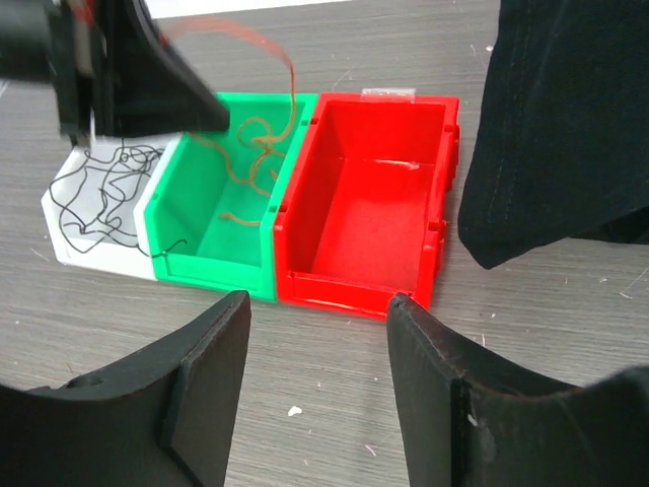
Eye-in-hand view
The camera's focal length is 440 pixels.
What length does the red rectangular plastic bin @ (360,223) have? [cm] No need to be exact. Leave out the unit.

18

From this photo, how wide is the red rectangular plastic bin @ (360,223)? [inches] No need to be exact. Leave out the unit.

5

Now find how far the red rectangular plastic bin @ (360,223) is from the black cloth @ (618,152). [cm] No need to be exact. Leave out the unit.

28

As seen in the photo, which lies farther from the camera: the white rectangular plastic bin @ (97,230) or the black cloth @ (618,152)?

white rectangular plastic bin

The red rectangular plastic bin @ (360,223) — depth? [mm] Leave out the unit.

406

